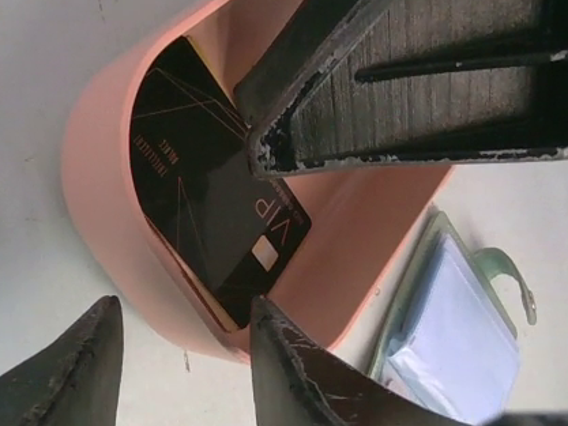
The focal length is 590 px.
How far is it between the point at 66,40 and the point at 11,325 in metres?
0.084

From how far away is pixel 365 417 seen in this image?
76 mm

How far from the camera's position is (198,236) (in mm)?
189

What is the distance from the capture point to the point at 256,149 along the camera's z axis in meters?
0.155

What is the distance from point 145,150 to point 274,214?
5.7cm

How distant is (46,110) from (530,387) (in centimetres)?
32.1

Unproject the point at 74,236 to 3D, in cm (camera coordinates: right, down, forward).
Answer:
(-6.1, 0.7, 16.3)

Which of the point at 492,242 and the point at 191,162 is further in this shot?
the point at 492,242

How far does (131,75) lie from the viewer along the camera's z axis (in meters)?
0.134

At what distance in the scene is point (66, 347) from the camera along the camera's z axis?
10.1 centimetres

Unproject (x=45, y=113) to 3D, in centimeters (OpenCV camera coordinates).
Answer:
(-6.8, -2.9, 16.0)

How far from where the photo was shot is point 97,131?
13.8cm

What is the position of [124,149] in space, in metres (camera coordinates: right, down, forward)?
(-0.036, -0.014, 0.129)

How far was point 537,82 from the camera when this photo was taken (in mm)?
154

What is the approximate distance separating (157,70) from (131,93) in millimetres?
53

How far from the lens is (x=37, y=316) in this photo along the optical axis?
0.503ft

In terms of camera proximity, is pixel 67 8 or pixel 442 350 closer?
pixel 67 8

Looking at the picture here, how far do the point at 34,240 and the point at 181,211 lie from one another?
0.048 meters

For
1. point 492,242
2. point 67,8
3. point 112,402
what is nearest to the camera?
point 112,402

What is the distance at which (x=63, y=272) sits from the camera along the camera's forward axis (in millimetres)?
160

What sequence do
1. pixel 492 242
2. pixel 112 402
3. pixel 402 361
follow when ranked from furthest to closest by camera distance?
pixel 492 242 > pixel 402 361 > pixel 112 402

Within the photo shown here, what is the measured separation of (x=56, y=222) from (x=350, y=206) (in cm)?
11.9

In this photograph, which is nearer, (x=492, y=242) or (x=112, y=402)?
(x=112, y=402)
